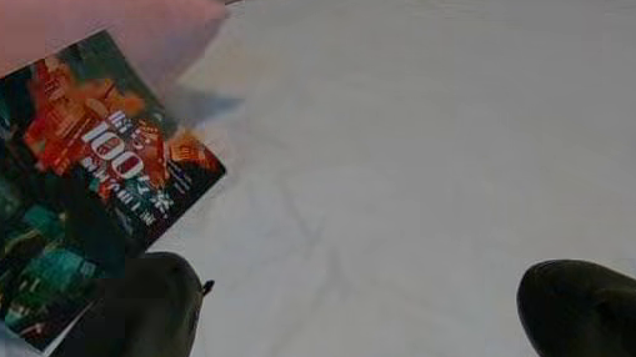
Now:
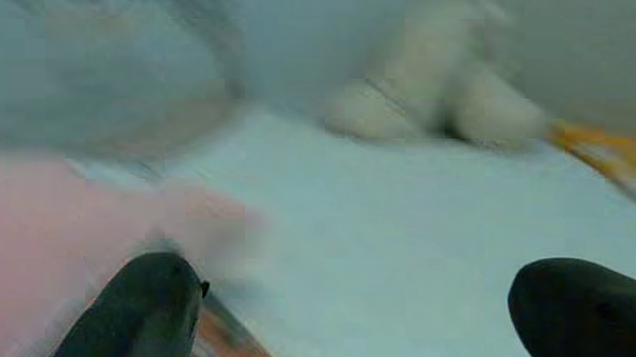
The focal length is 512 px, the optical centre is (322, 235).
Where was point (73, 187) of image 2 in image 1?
out of view
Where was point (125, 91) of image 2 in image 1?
out of view
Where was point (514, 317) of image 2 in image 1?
on the gripper
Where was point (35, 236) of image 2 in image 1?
out of view
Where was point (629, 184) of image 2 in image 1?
out of view
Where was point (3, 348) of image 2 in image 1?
out of view
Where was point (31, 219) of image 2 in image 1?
out of view
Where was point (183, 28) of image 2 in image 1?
out of view
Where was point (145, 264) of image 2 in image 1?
on the gripper
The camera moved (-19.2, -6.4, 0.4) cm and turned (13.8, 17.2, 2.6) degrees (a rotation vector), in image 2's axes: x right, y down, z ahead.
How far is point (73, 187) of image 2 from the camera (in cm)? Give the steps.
Same point in image 1: out of view, so can't triangulate
Estimated depth ≈ 33.3 cm
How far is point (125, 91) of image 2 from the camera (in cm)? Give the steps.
Same point in image 1: out of view, so can't triangulate
Estimated depth ≈ 78.9 cm
